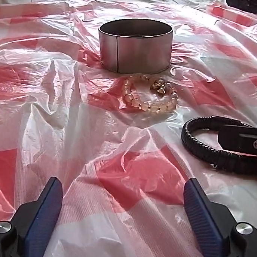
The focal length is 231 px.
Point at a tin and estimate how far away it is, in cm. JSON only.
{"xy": [136, 47], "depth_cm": 25.6}
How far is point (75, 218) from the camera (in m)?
0.11
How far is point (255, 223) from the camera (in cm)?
11.2
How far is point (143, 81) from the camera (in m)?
0.25
